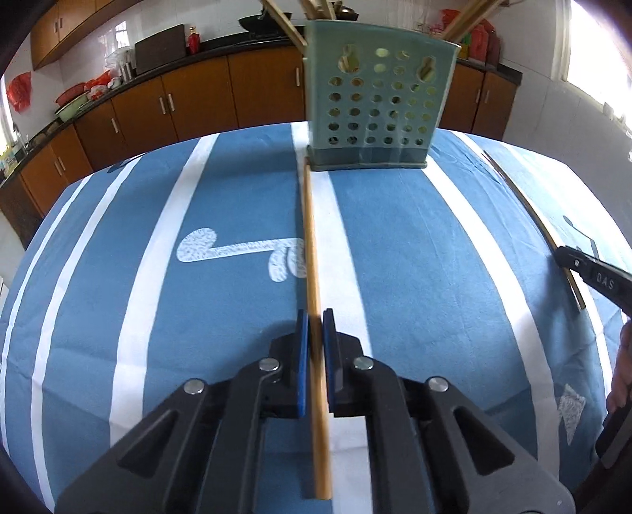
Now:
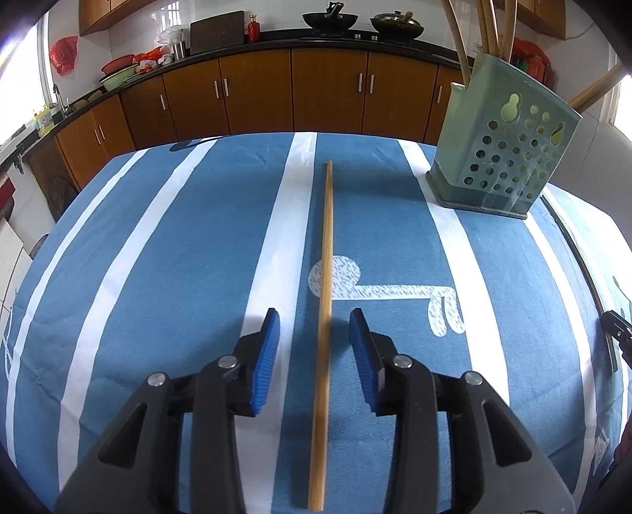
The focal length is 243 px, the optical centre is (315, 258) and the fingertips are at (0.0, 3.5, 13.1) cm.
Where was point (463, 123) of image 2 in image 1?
[311, 89]
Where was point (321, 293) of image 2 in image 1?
[184, 258]
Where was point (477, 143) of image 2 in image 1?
[325, 102]
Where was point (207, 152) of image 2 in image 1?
[133, 168]
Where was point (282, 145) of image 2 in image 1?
[185, 151]
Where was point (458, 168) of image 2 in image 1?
[315, 131]
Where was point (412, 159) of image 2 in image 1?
[298, 137]
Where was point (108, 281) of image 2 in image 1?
[60, 281]
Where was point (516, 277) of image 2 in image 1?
[392, 220]
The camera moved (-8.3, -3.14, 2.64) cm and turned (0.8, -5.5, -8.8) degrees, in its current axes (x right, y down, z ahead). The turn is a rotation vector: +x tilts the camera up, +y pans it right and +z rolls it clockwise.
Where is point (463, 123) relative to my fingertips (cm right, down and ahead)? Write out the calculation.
In image 1: (311, 89)
Lens distortion: too large to triangulate
Estimated depth ≈ 14.4 cm
Right of the camera ≈ 11.7 cm
Down from the camera ≈ -10.6 cm
From the fingertips = (right, down, depth) − fingertips = (11.7, -10.6, 14.4) − (0.0, 3.5, 13.1) = (11.7, -14.1, 1.3) cm
Between the fingers? no
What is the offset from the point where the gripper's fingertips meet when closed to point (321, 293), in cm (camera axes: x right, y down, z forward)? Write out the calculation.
In image 1: (184, 258)
Lens distortion: too large to triangulate
Estimated depth ≈ 14.0 cm
Right of the camera = (x − centre x) × depth ÷ focal length = (321 − 315) × 14.0 ÷ 243 = 0.3 cm
Down from the camera = (y − centre y) × depth ÷ focal length = (293 − 258) × 14.0 ÷ 243 = 2.0 cm
From the fingertips = (right, down, depth) − fingertips = (0.3, 2.0, 14.0) − (0.0, 3.5, 13.1) = (0.3, -1.5, 0.9) cm
Between the fingers? maybe
